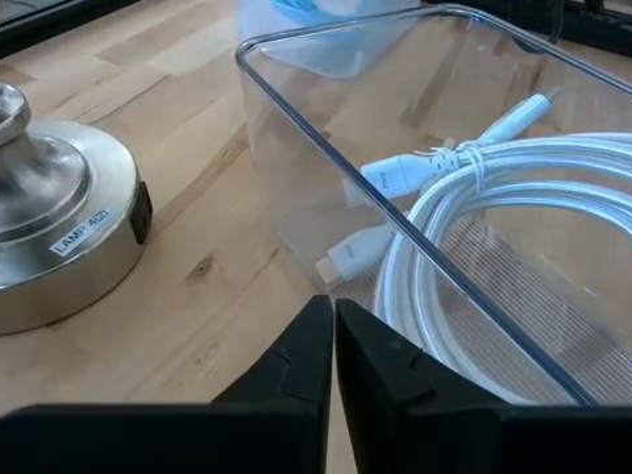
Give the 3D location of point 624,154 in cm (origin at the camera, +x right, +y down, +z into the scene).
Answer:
(13.4, -3.6, 19.1)

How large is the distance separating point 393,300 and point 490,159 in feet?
0.264

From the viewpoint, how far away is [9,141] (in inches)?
7.12

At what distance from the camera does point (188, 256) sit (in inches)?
9.36

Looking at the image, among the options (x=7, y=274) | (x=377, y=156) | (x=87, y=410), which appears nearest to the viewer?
(x=87, y=410)

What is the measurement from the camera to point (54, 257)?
0.602 feet

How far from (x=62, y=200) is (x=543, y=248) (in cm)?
27.8

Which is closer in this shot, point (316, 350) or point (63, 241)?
point (316, 350)

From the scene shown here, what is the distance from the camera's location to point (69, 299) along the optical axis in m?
0.194

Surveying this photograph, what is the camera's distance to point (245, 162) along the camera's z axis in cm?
30.0

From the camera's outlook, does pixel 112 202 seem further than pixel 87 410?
Yes

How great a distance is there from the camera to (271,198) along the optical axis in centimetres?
27.6

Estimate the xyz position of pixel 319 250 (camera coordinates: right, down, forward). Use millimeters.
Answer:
(2, 8, 242)

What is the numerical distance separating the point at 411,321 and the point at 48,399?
15.9 cm

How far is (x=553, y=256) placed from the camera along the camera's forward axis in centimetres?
27.4

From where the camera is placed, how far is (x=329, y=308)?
0.099m

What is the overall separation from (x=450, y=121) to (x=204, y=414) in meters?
0.357
